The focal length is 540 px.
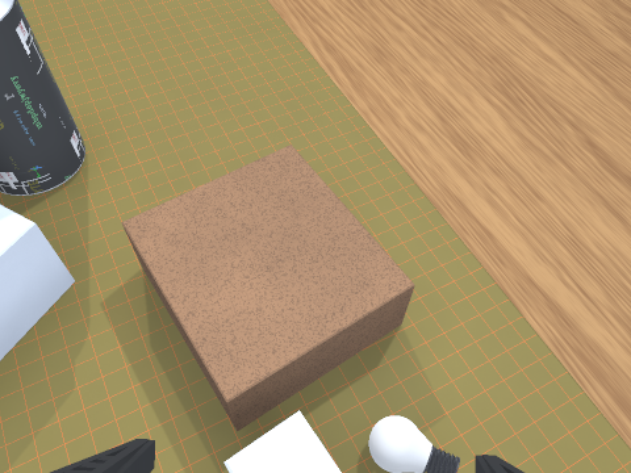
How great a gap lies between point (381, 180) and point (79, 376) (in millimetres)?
222

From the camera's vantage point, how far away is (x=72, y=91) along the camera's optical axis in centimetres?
42.1

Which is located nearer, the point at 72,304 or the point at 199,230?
the point at 199,230

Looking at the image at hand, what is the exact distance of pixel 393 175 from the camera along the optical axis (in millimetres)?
378

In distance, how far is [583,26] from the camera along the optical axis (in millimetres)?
1517

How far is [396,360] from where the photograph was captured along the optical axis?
30.0cm

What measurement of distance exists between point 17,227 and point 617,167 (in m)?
1.261

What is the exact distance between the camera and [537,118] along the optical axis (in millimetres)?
1296

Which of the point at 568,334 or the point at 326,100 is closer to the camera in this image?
the point at 326,100

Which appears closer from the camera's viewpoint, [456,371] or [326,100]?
[456,371]

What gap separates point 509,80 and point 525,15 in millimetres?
311

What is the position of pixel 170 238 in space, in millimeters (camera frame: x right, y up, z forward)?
(-76, -1, 287)

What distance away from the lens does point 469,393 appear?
290mm

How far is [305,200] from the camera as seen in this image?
0.996 ft

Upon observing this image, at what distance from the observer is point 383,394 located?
28.9cm

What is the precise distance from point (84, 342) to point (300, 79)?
0.255 metres

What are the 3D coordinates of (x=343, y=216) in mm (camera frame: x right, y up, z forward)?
(16, 11, 298)
